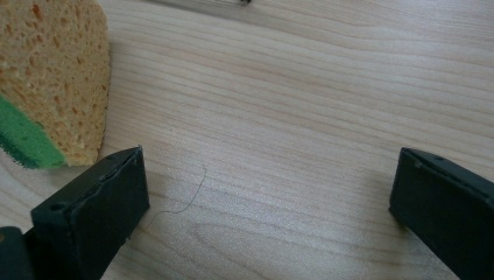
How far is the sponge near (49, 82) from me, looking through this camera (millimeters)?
76 millimeters
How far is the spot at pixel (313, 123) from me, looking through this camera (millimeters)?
112 millimeters
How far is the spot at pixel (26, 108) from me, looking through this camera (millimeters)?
74 millimeters
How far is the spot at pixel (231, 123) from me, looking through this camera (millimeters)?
112 millimeters
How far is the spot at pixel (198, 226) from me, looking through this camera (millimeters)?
93 millimeters
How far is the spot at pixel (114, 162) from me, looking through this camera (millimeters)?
72 millimeters
